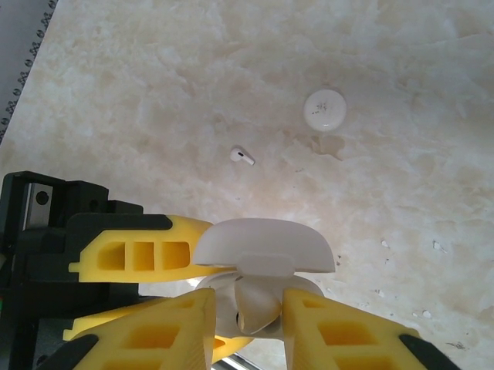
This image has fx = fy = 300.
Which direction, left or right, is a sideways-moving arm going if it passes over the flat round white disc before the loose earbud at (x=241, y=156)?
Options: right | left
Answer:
left
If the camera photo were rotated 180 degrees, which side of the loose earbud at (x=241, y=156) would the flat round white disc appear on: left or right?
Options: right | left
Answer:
left
